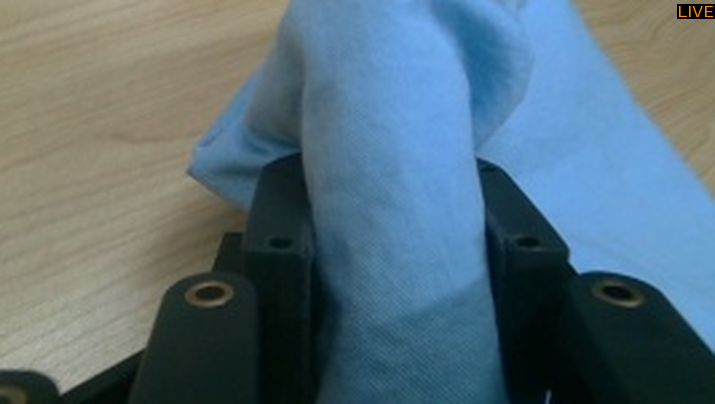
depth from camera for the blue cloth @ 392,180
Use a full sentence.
Measured from the camera, the blue cloth @ 392,180 is 3.2 in away.
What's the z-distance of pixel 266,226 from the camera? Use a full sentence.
From the lens, pixel 266,226 is about 3.2 in away.
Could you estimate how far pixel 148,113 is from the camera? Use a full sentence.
The distance from the camera to pixel 148,113 is 5.8 in.
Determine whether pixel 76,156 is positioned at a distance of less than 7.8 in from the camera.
yes
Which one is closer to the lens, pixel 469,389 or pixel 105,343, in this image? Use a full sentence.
Pixel 469,389 and pixel 105,343 differ in depth, and the closer of them is pixel 469,389.
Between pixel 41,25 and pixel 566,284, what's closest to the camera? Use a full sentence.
Looking at pixel 41,25 and pixel 566,284, the camera sits closer to pixel 566,284.
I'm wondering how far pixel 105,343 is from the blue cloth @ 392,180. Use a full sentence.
From the blue cloth @ 392,180 to pixel 105,343 it is 2.9 in.
